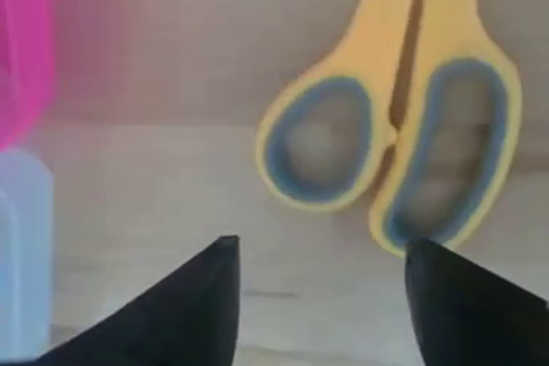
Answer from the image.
Question: how much further forward from the gripper tips to the scissors located at (406, 125)
Options: 2.2 cm | 23.7 cm | 4.9 cm | 10.8 cm
Answer: 4.9 cm

Question: Sideways adjustment for the scissors located at (406, 125)?
Options: left by 2.8 cm | right by 2.8 cm
Answer: right by 2.8 cm

